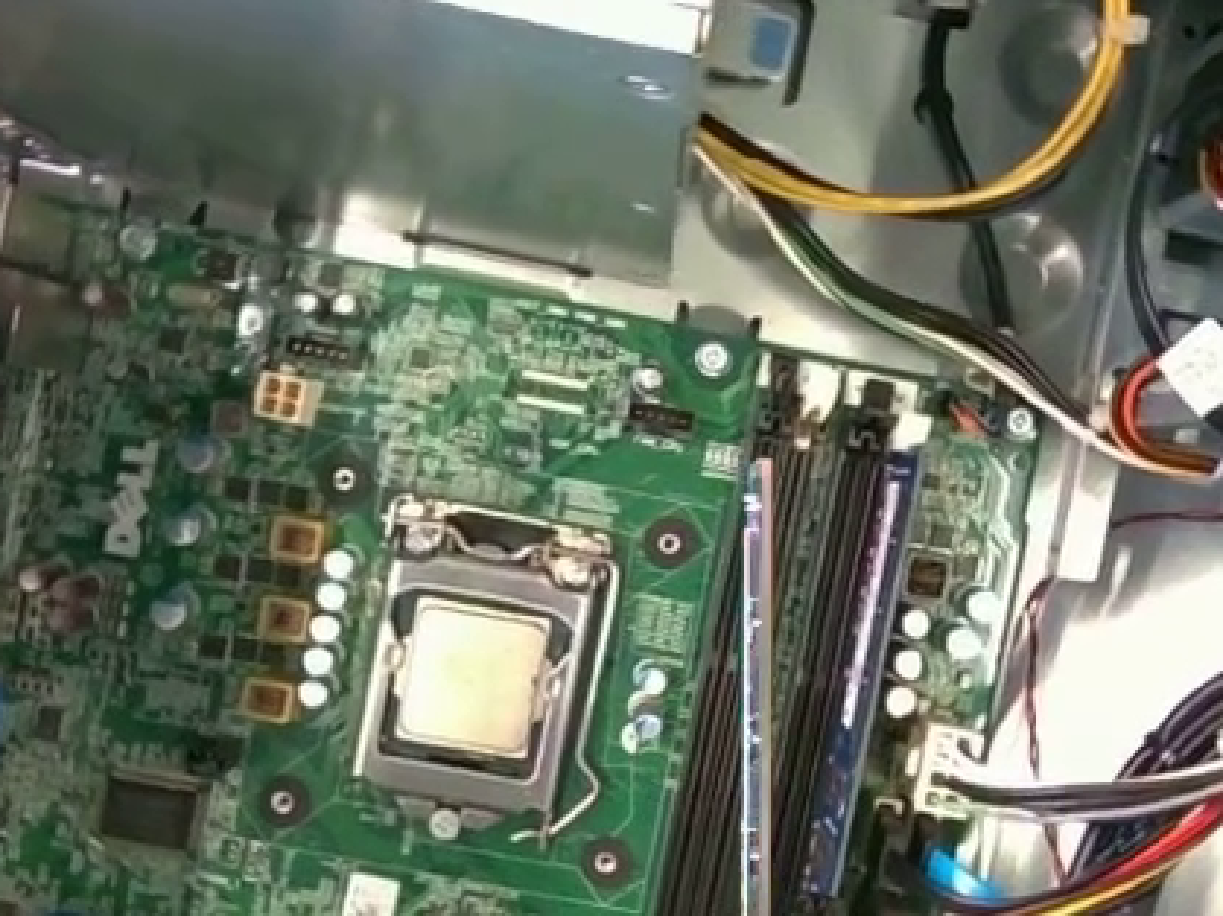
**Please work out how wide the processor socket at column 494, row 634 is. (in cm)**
4.9cm

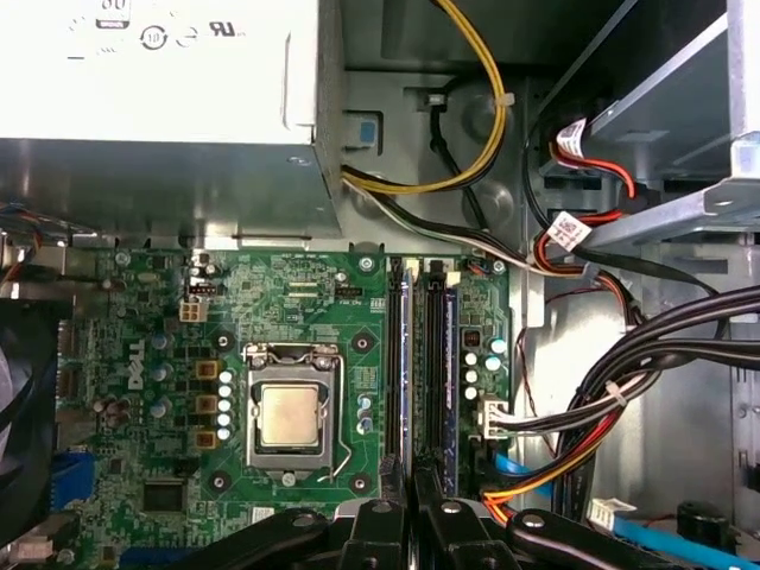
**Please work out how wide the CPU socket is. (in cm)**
4.9cm

